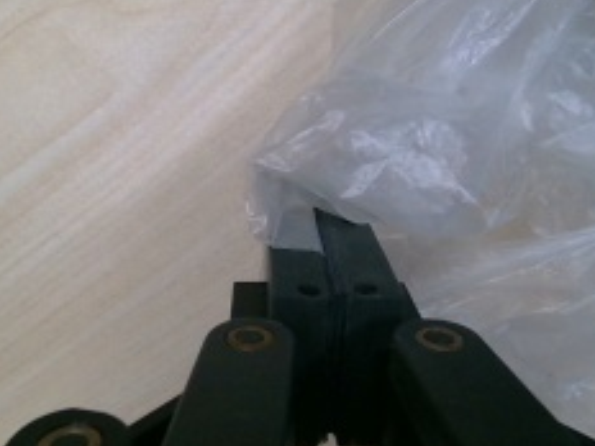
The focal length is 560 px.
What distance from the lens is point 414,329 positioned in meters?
0.08

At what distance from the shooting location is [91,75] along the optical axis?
13.5cm

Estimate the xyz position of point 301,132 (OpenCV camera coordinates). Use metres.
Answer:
(0.001, -0.019, 0.117)

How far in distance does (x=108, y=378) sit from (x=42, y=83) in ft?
0.24

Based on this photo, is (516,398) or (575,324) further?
(575,324)

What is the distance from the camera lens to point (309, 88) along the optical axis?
0.12m

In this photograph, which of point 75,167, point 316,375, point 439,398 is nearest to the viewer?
point 439,398

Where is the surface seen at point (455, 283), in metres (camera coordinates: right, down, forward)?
(0.032, 0.012, 0.113)

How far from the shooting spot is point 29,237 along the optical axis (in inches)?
5.33

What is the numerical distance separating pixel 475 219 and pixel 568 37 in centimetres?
3.8

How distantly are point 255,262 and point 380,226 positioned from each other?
0.03m

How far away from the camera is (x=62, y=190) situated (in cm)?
13.5

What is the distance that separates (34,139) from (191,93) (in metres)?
0.04

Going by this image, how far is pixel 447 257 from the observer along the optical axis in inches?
4.48

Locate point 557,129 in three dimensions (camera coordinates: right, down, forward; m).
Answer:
(0.049, -0.018, 0.108)

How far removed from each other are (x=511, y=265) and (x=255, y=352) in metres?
0.06

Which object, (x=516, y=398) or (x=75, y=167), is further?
(x=75, y=167)

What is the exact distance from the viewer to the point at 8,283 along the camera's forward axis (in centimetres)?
13.6

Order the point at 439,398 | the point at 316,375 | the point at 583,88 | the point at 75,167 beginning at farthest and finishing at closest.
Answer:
the point at 75,167
the point at 583,88
the point at 316,375
the point at 439,398

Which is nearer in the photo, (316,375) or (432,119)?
(316,375)

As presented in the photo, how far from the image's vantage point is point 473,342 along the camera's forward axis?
7.7cm

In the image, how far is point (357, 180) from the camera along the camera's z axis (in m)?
0.12

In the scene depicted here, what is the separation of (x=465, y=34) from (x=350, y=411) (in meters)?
0.07
